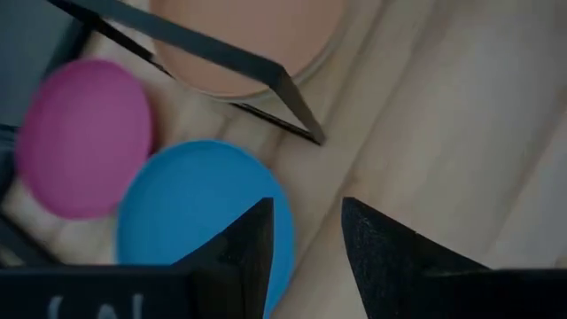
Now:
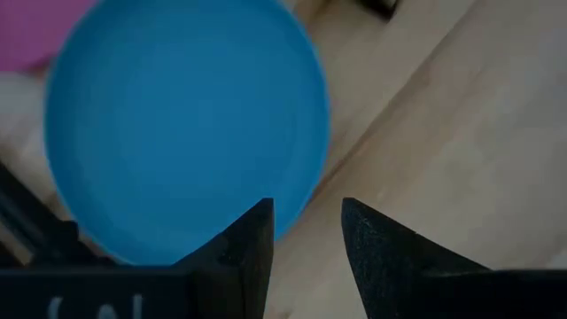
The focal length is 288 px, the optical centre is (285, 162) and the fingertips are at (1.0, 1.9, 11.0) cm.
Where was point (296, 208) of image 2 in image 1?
[283, 280]
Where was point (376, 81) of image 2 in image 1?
[323, 185]
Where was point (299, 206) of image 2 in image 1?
[284, 279]
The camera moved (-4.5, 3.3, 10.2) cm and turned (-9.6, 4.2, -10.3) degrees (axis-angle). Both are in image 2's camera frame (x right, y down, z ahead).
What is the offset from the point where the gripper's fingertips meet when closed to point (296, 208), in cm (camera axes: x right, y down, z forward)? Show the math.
Match in image 1: (283, 280)
Lens distortion: small
With the camera's turn undone = (283, 280) rotated by (9.6, -4.2, 10.3) degrees = (247, 224)
Shift in x = 247 - 296 = -49 px
Pixels from centre = 247 - 285 = -38 px
Depth = (focal length * move right - pixels from centre * move ahead) / shift = (288 * (-4.5) - (-38) * 10.2) / (-49) = (-1296 - (-387.6)) / (-49) = -908.4 / (-49) = 18.5 cm
Right of the camera = (x - centre x) * depth / focal length = (296 - 285) * 18.5 / 288 = 0.7 cm
Down from the camera = (y - centre y) * depth / focal length = (208 - 162) * 18.5 / 288 = 3.0 cm
Offset = (right, down, depth) - fingertips = (0.7, 3.0, 18.5) - (1.0, 1.9, 11.0) = (-0.3, 1.1, 7.5) cm
Between the fingers? no
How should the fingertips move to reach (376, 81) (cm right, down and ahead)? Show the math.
Match in image 1: (323, 185)
Lens distortion: small
With the camera's turn undone = (323, 185) rotated by (9.6, -4.2, 10.3) degrees = (301, 141)
Shift in x = 301 - 376 = -75 px
Pixels from centre = 301 - 285 = 16 px
Depth = (focal length * move right - pixels from centre * move ahead) / shift = (288 * (-4.5) - 16 * 10.2) / (-75) = (-1296 - 163.2) / (-75) = -1459.2 / (-75) = 19.5 cm
Right of the camera = (x - centre x) * depth / focal length = (376 - 285) * 19.5 / 288 = 6.2 cm
Down from the camera = (y - centre y) * depth / focal length = (81 - 162) * 19.5 / 288 = -5.5 cm
Offset = (right, down, depth) - fingertips = (6.2, -5.5, 19.5) - (1.0, 1.9, 11.0) = (5.2, -7.4, 8.5) cm
Between the fingers? no
